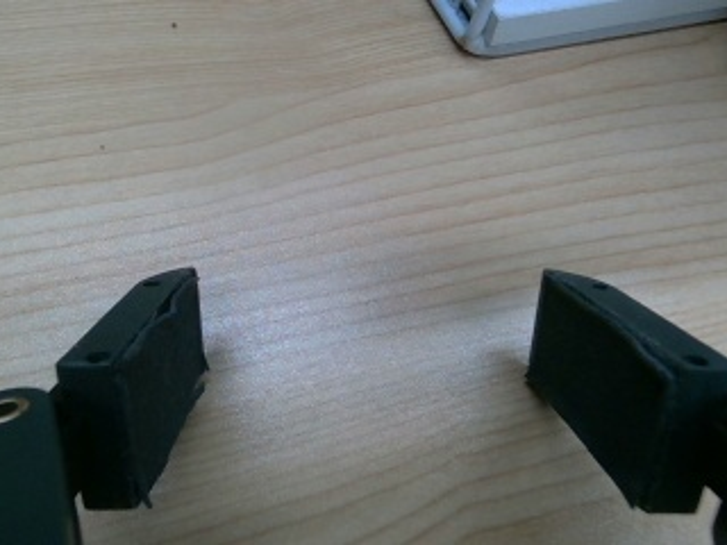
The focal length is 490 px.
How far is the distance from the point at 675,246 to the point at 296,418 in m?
0.10

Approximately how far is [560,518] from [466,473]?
1.8 centimetres

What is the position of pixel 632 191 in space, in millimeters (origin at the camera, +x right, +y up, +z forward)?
(70, 21, 136)

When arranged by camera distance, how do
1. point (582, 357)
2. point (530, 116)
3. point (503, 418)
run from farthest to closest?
point (530, 116), point (503, 418), point (582, 357)

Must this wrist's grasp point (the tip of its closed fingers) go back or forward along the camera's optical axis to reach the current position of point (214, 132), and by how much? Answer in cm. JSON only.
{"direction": "forward", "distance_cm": 2.1}

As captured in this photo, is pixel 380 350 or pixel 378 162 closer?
pixel 380 350

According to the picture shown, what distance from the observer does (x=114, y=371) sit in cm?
5.8

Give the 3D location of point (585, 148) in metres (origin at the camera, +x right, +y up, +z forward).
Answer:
(0.061, 0.034, 0.142)

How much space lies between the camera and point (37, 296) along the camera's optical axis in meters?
0.11

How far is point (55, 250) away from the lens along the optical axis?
112mm

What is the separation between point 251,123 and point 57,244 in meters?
0.06

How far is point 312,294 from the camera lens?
0.11 metres

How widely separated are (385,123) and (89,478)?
11.4cm

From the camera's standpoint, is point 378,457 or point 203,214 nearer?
point 378,457

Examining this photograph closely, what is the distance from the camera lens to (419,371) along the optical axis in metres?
0.11

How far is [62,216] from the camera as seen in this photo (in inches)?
4.62

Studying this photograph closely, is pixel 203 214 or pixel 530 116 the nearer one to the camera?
pixel 203 214

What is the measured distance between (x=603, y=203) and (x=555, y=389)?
0.06 m

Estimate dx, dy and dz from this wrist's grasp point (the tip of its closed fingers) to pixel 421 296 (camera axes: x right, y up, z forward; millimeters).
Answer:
(14, 2, 1)

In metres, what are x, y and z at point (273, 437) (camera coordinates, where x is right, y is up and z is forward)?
(-0.018, -0.033, 0.097)

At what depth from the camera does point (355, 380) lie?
4.10 inches

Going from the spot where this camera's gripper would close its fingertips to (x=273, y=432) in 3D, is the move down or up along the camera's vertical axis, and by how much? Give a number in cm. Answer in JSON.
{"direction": "down", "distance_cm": 2.5}

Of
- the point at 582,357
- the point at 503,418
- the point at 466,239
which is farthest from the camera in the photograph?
the point at 466,239

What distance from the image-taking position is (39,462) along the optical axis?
4.8 centimetres

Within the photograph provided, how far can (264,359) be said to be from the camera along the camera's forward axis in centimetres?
10.4

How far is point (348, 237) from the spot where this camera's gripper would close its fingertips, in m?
0.02
